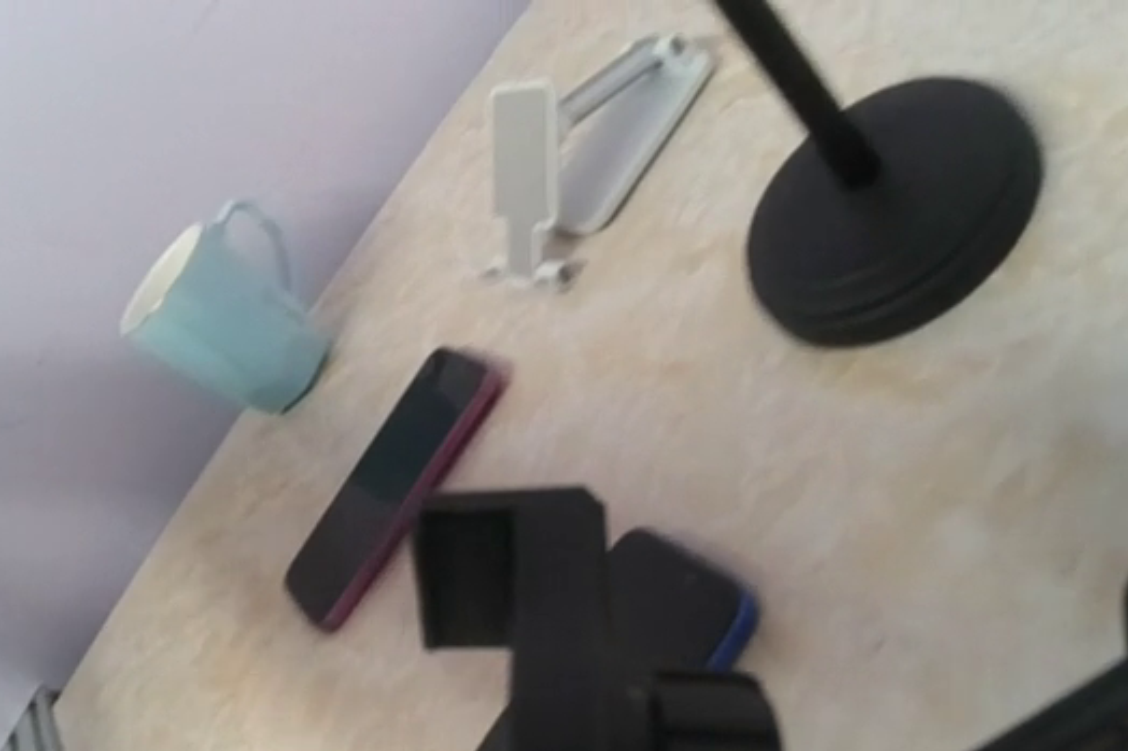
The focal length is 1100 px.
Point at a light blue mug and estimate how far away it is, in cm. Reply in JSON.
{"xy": [220, 317], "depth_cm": 62.9}
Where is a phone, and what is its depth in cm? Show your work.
Pixel: (455, 388)
Edges: (305, 612), (475, 358)
Apparent span = sqrt((475 - 305)^2 + (612 - 358)^2) = 306 px
Actual span: about 14.4 cm
Distance from the camera = focal length * actual span / apparent span = 1100 * 14.4 / 306 = 51.8 cm
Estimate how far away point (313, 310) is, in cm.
75.5
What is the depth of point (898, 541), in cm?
29.6
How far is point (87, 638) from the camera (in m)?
0.799
